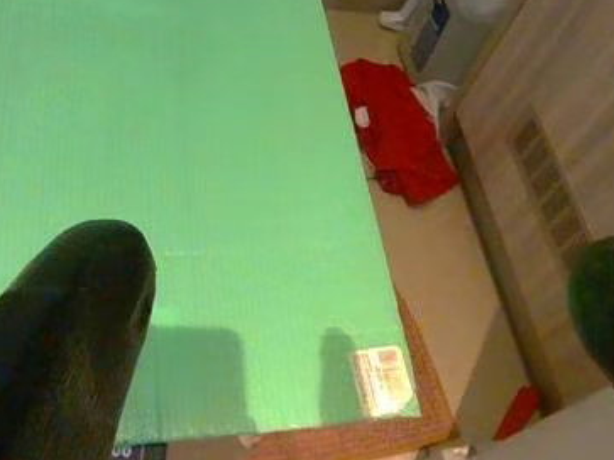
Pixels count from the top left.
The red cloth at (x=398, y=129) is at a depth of 99.0 cm.
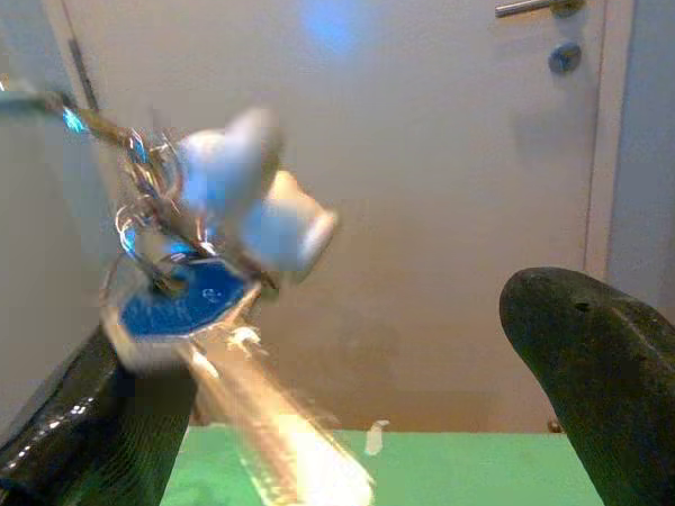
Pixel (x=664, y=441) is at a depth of 6.2 cm.
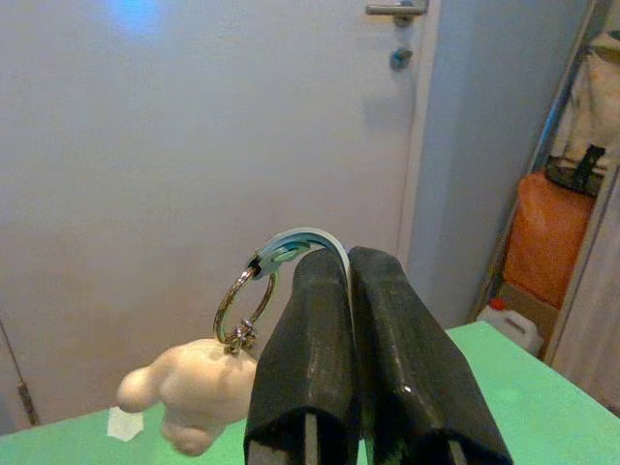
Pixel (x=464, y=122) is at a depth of 91.2 cm.
